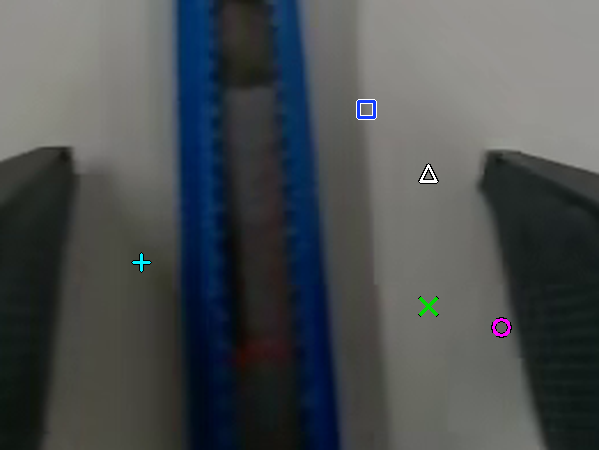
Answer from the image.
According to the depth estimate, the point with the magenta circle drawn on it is ten centimetres from the camera.
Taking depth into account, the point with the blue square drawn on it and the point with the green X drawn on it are two centimetres apart.
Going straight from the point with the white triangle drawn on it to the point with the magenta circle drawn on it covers two centimetres.
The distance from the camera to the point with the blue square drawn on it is ten centimetres.
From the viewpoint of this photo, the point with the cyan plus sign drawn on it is ten centimetres away.
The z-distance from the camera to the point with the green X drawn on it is ten centimetres.
